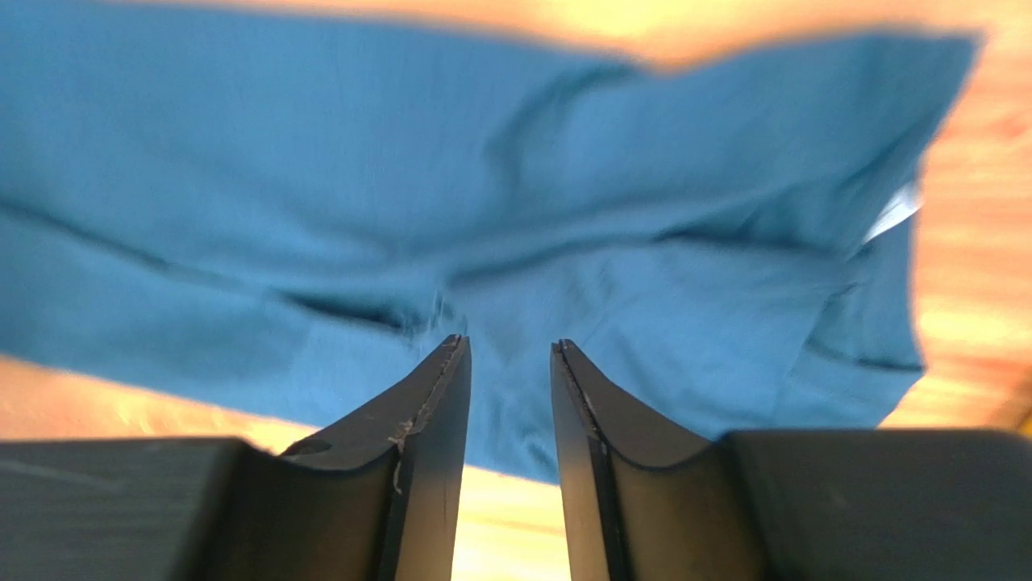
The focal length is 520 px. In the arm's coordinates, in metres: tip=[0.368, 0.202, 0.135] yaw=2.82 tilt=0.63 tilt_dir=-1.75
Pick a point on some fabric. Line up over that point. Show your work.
Fabric: pixel (310, 192)
Where the gripper would land: (534, 262)
Gap right in the picture ≈ -0.115 m
Gap up in the picture ≈ 0.035 m
Picture right, in the arm's axes = (cos(yaw), sin(yaw)) = (cos(2.82), sin(2.82)) = (-0.949, 0.316)
Picture up, in the arm's axes = (-sin(yaw), cos(yaw)) = (-0.316, -0.949)
Move = gap right × picture right + gap up × picture up = -0.115 × (-0.949, 0.316) + 0.035 × (-0.316, -0.949) = (0.098, -0.070) m
New position = tip + move = (0.368, 0.202) + (0.098, -0.070) = (0.466, 0.132) m
Distance to move = √(0.098² + (-0.070)²) = 0.120 m
Lined up to begin with (within 0.02 m)? 0.120 ≥ 0.02, so no
